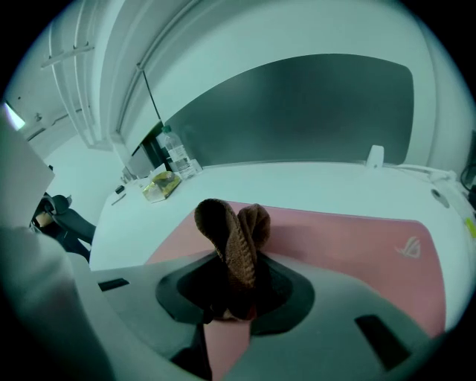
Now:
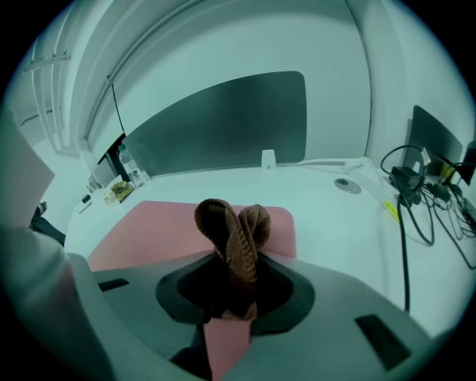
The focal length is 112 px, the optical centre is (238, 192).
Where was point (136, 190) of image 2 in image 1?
[185, 183]
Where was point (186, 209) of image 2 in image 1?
[313, 222]
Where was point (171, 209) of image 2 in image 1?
[280, 220]
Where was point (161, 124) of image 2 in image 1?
[231, 95]
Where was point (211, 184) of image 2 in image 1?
[319, 182]
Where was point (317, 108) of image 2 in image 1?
out of view
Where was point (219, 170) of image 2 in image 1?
[312, 163]
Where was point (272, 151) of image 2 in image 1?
[382, 148]
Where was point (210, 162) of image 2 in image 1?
[302, 151]
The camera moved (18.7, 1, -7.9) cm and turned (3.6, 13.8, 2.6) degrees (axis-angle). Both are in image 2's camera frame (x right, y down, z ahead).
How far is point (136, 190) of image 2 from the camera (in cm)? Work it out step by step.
Match in image 1: (185, 183)
Lens distortion: too large to triangulate
Depth ≈ 42.3 cm
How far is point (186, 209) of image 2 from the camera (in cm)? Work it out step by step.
Match in image 1: (313, 222)
Lens distortion: too large to triangulate
Depth ≈ 23.7 cm
